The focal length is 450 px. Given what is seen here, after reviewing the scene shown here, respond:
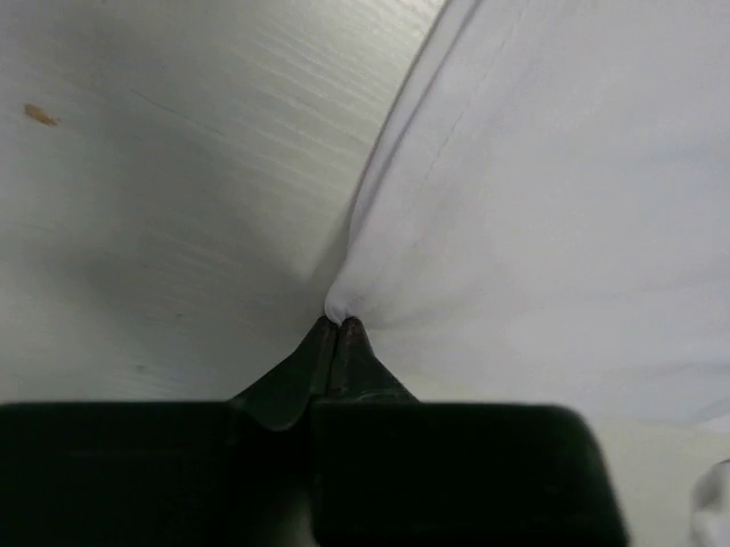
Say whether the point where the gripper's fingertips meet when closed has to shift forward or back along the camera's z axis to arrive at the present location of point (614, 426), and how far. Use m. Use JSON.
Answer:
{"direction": "forward", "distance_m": 0.073}

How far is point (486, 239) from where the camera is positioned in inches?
5.41

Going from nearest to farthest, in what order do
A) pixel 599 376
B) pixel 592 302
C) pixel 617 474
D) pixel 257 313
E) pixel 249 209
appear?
pixel 249 209 → pixel 257 313 → pixel 592 302 → pixel 599 376 → pixel 617 474

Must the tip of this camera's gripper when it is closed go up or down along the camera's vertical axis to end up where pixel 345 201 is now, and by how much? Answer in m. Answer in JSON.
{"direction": "up", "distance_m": 0.038}

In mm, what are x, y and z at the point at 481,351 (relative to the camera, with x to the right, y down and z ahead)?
(48, 28, 170)

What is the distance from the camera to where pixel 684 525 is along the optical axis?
1.073 ft

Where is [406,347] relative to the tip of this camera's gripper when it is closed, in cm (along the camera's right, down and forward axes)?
(2.3, 0.8, 1.1)

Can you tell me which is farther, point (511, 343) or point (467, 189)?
point (511, 343)

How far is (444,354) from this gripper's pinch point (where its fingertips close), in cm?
4.4

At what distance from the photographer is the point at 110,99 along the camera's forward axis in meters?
0.098

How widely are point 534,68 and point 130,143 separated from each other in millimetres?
100

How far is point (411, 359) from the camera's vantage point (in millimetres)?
165

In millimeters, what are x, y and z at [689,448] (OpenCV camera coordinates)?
(192, 98, 255)

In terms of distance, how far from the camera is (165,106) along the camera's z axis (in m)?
0.101

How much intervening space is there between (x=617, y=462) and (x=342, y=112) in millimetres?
249

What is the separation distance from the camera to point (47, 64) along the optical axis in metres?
0.092

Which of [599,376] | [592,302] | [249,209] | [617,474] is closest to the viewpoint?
[249,209]

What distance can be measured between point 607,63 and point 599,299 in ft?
0.275

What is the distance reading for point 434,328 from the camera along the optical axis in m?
0.157

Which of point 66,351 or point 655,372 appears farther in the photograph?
point 655,372

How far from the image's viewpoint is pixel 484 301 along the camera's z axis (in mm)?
153

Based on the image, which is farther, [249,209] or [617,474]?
[617,474]

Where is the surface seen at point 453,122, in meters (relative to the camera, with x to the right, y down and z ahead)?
(0.025, -0.040, 0.115)

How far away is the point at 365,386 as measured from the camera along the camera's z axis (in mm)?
88

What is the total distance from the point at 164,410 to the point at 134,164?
90 mm

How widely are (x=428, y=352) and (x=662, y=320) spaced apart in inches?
3.81

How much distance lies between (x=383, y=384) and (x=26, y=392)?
4.80 inches
